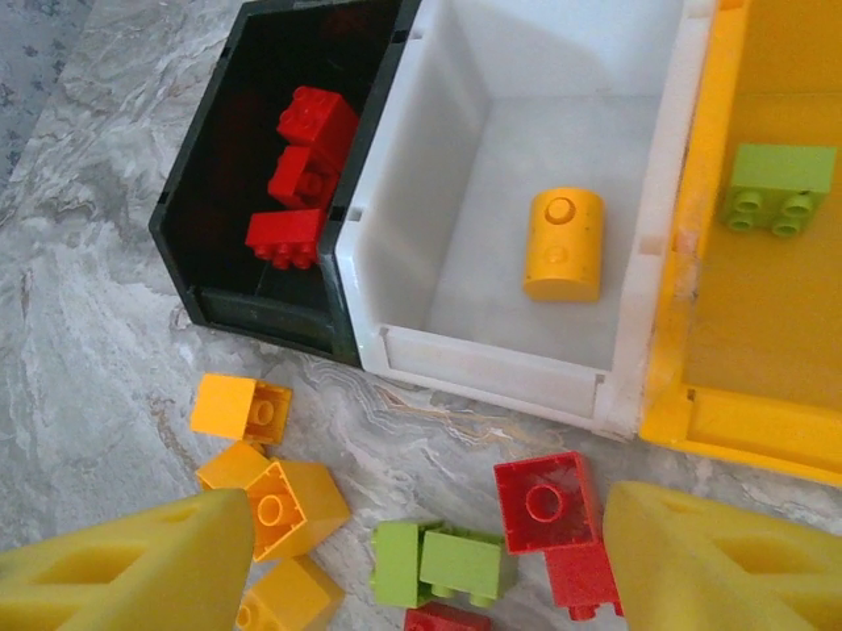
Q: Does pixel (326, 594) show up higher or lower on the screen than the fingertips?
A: Lower.
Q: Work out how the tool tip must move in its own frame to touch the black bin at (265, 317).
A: 8.2 cm to the left, then 4.2 cm down, then 17.0 cm forward.
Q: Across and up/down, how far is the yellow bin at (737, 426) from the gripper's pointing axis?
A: 10.2 cm to the right, then 3.2 cm down.
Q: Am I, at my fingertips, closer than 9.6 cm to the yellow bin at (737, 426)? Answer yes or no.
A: No.
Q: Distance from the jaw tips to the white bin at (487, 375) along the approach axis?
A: 10.9 cm.
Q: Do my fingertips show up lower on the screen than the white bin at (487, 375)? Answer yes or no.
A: Yes.
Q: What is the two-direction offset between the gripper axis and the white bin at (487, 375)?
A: 2.6 cm to the right, then 3.9 cm down.
